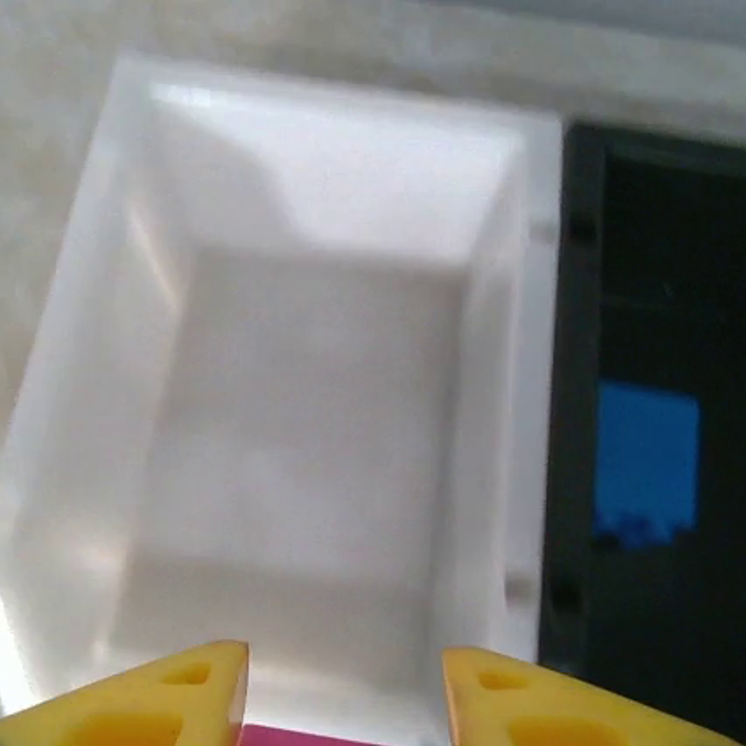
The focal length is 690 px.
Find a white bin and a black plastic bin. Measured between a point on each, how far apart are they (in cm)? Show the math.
White bin: at (277, 433), depth ≈ 23.6 cm
Black plastic bin: at (729, 529), depth ≈ 23.0 cm
Gap across the image ≈ 15.6 cm
Depth gap = 23.6 − 23.0 = 0.6 cm
Distance = √(gap across the image² + depth gap²) = √(15.6² + 0.6²) = 15.6 cm
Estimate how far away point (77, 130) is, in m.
0.267
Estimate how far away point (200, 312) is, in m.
0.246
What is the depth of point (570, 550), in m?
0.151
